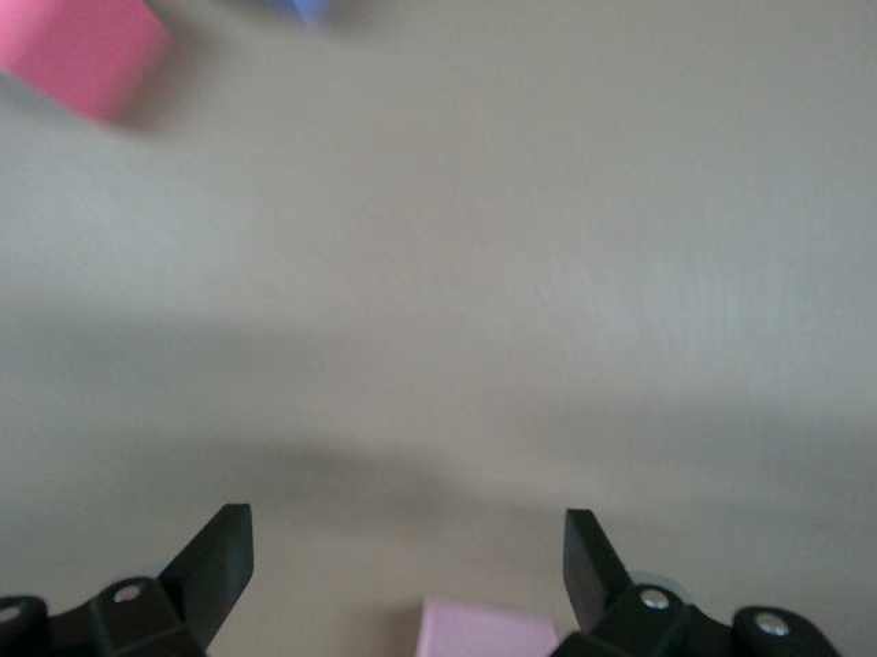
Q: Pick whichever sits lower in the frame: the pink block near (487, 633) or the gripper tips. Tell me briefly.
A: In the frame, the pink block near (487, 633) appears lower than the gripper tips.
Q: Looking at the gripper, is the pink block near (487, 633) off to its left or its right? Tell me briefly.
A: Should be right.
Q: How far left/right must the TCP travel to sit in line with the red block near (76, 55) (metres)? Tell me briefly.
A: Best guess: 0.146 m left.
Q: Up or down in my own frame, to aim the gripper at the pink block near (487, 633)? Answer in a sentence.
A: It's down in the gripper's frame.
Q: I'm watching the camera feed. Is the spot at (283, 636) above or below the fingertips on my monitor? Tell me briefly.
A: In the camera image, the spot at (283, 636) is below the fingertips.
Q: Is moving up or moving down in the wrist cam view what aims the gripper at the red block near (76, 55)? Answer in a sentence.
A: Nudge it up.
